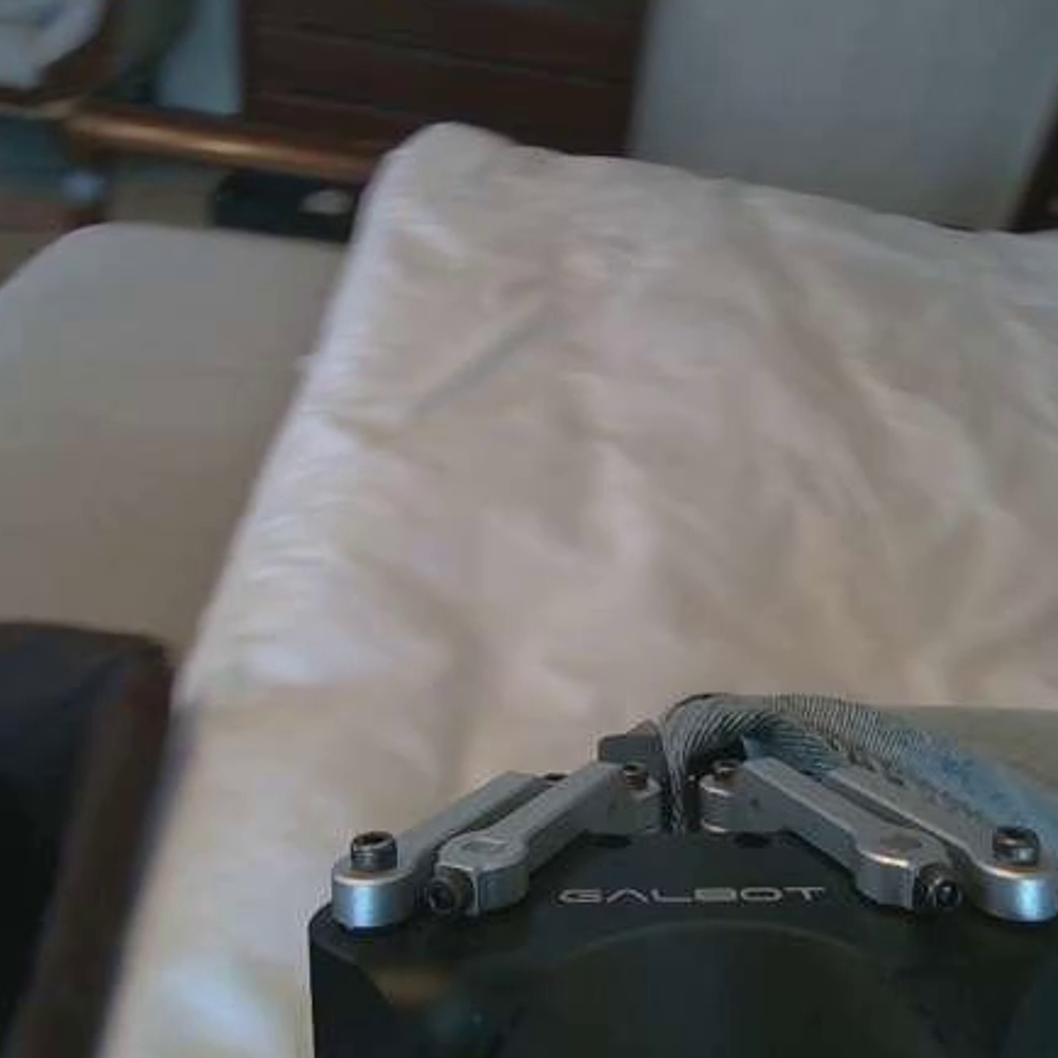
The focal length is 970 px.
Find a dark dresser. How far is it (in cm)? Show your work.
Position in the image: (381, 35)
Endpoints: (242, 42), (639, 42)
Size in the image = 639 - 242 = 397 px
Real size: about 111.4 cm
Distance from the camera = focal length * real size / size in the image = 970 * 111.4 / 397 = 272.2 cm
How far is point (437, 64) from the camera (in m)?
2.741
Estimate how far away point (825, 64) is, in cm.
331.6
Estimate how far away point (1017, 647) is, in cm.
68.9
